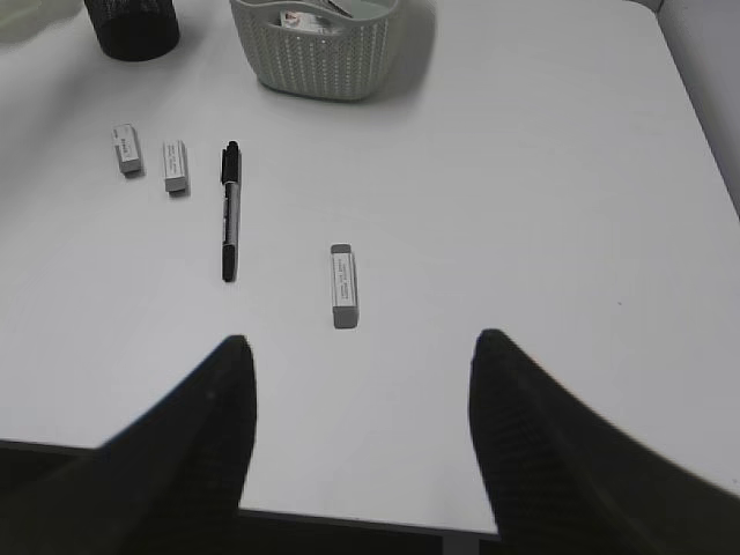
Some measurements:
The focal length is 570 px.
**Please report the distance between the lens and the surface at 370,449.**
33.4 cm

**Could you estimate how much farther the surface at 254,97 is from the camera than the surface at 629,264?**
10.2 cm

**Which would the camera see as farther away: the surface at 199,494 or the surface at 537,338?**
the surface at 537,338

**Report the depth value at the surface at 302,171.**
46.9 cm

